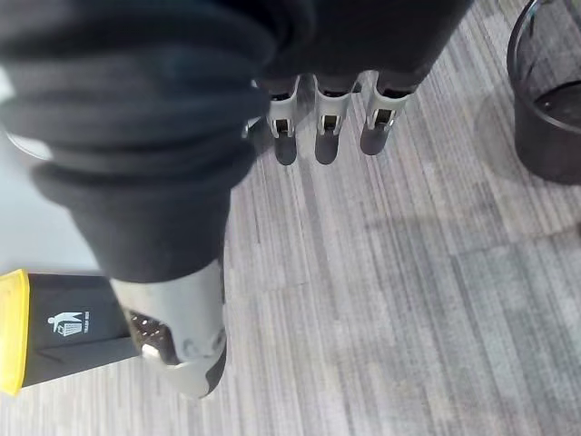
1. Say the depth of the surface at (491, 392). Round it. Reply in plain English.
I'd say 0.47 m.
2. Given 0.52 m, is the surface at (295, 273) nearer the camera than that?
No
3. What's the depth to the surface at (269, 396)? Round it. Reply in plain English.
0.73 m or so.
